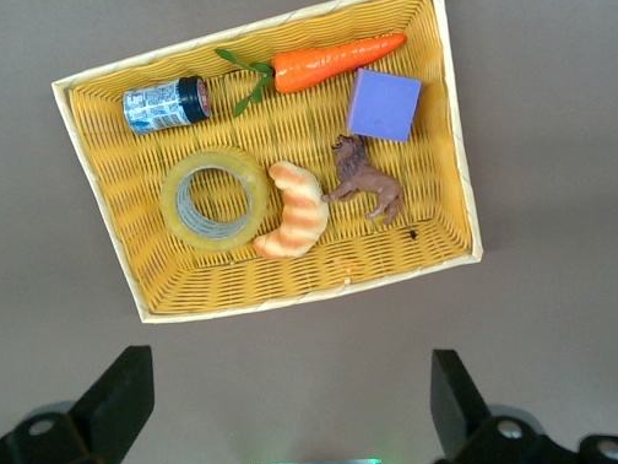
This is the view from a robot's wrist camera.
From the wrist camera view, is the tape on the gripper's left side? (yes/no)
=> yes
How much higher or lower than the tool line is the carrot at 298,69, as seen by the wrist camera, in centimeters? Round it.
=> Offset is 14 cm up.
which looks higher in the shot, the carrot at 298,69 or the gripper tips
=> The carrot at 298,69 is higher in the shot.
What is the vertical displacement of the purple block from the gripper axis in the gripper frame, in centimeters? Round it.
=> Move 10 cm up.
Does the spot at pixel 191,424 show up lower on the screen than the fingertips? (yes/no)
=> Yes.
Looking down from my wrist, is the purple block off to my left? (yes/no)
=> no
